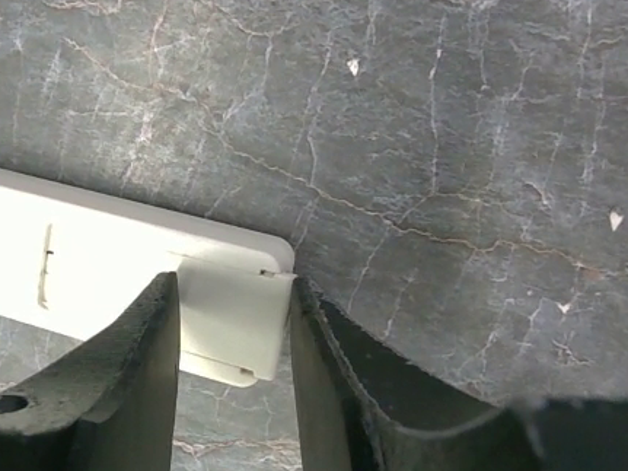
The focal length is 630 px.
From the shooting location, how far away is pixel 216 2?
15.7 cm

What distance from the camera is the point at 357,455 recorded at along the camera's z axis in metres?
0.07

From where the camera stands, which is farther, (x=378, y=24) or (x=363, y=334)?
(x=378, y=24)

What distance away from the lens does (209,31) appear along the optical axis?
158mm

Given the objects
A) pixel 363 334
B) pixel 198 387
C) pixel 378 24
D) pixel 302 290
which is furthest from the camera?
pixel 198 387

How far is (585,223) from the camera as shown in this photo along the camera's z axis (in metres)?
0.16

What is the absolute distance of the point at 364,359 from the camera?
9.5cm

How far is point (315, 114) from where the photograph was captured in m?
0.16

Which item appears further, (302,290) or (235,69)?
(235,69)

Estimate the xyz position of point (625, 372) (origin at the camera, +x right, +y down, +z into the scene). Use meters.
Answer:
(0.076, 0.033, 0.165)

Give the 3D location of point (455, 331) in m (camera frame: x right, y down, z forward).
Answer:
(0.036, 0.024, 0.167)

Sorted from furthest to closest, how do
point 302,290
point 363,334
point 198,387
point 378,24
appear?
point 198,387 > point 378,24 > point 302,290 > point 363,334

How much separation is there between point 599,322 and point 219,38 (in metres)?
0.12

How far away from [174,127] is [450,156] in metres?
0.07

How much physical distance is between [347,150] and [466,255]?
0.130 ft

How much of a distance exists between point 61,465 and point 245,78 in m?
0.12

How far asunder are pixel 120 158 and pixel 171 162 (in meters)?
0.01

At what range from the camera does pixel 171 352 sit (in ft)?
0.40

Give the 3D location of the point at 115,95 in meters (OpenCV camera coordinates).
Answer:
(-0.054, -0.038, 0.165)

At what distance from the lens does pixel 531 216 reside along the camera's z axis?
0.16 meters

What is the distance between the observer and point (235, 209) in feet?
0.55

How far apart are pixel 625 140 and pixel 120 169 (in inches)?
4.97

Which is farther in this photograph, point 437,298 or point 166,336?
point 437,298
